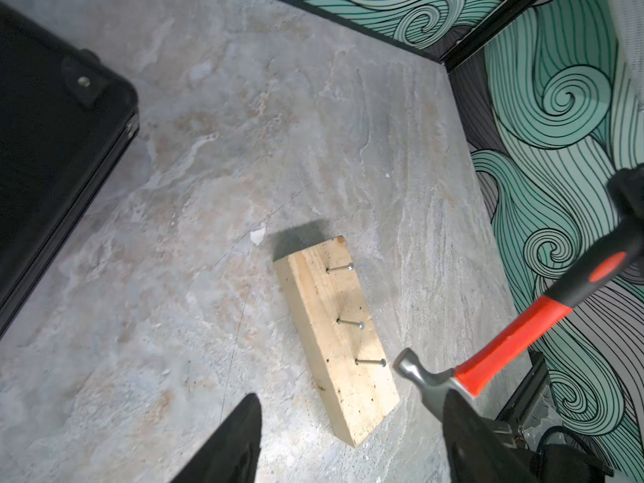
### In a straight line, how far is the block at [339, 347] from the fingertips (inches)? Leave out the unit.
8.0

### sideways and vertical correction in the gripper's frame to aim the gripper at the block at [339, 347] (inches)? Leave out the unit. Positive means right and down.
-0.5, 5.3

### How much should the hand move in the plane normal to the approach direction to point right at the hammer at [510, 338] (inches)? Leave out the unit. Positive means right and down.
4.8, 2.6

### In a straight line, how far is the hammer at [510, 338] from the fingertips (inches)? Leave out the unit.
6.6

